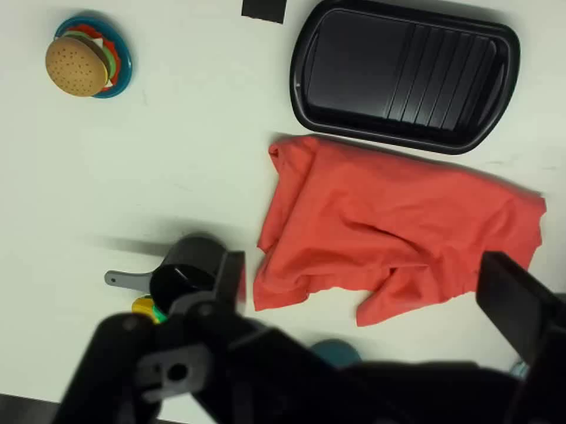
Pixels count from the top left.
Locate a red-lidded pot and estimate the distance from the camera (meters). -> Not in this picture.
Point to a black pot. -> [199, 251]
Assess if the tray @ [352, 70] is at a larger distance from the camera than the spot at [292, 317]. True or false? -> False.
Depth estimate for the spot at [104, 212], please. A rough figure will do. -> About 0.66 metres.
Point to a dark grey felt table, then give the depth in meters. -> Not in this picture.
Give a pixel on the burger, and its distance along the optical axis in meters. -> [75, 66], 0.47 metres
